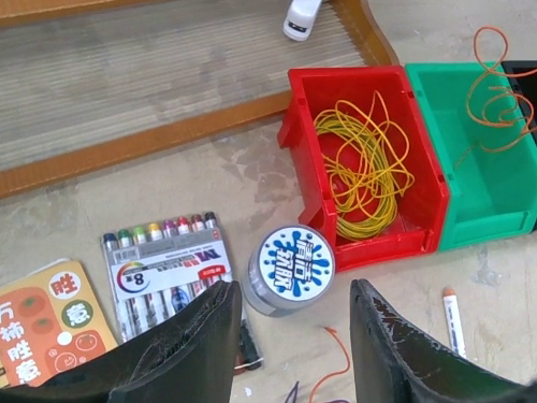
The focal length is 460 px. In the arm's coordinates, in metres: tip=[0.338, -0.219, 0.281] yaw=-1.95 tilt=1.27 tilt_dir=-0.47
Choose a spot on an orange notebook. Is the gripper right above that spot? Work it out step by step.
Orange notebook: at (38, 328)
Where the gripper would land: (216, 369)
Offset right in the picture ≈ -0.135 m
Offset up in the picture ≈ 0.023 m
Picture right, in the arm's axes = (cos(yaw), sin(yaw)) = (cos(-1.95), sin(-1.95)) = (-0.370, -0.929)
Picture up, in the arm's axes = (-sin(yaw), cos(yaw)) = (0.929, -0.370)
Move = offset right * picture right + offset up * picture up = -0.135 * (-0.370, -0.929) + 0.023 * (0.929, -0.370) = (0.071, 0.117) m
Target = tip + move = (0.338, -0.219) + (0.071, 0.117) = (0.409, -0.102) m
Distance to move = sqrt(0.071^2 + 0.117^2) = 0.137 m
Lined up (within 0.02 m)? 0.137 >= 0.02, so no
